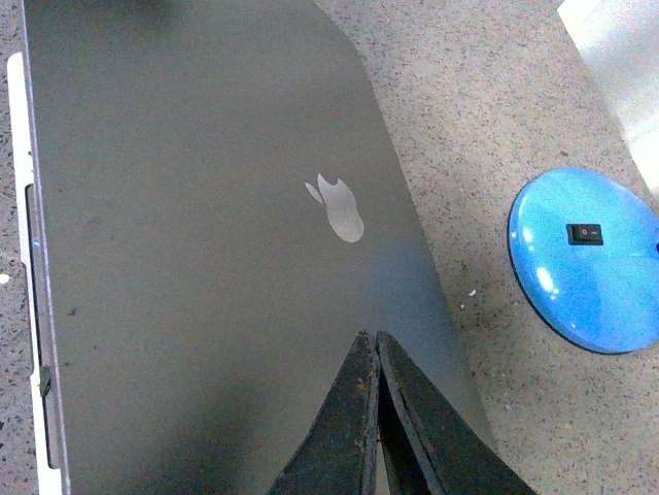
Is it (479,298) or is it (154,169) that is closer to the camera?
(154,169)

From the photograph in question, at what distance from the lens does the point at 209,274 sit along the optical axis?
10.7 centimetres

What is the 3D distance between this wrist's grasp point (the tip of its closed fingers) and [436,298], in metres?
0.164

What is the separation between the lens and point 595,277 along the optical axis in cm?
27.3

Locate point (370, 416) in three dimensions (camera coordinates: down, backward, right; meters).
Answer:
(0.028, -0.070, 0.007)

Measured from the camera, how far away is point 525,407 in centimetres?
25.2

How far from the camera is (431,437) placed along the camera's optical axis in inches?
2.60

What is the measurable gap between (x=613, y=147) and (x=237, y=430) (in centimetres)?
40.1

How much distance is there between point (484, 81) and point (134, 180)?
0.323 metres

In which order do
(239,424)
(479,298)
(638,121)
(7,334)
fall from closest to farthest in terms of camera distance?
(239,424) < (7,334) < (479,298) < (638,121)

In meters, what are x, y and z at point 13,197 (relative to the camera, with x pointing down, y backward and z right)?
(-0.029, -0.212, -0.165)

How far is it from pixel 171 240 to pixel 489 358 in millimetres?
220

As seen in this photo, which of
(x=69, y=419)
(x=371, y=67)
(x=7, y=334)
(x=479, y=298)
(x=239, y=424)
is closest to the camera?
(x=69, y=419)

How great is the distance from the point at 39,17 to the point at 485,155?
0.941 ft

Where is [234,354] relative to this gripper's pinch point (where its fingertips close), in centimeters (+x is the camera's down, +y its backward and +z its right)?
(0.3, -0.2, -3.2)

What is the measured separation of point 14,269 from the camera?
0.658 ft

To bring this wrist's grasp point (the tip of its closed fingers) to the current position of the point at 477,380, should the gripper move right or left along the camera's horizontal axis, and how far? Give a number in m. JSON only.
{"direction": "right", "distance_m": 0.082}

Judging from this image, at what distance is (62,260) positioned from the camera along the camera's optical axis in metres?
0.083

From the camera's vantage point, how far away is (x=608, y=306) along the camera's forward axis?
0.273 meters

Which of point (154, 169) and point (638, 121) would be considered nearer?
point (154, 169)

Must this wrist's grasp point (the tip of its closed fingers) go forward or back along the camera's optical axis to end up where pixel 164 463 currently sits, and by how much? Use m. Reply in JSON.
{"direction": "back", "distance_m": 0.018}

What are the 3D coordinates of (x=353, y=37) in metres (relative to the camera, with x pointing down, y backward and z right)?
(-0.167, -0.317, 0.018)

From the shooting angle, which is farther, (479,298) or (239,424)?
(479,298)

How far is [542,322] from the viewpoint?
0.277 meters

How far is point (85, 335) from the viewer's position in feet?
0.267

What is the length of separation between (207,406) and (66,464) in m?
0.028

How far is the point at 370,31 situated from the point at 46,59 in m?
0.280
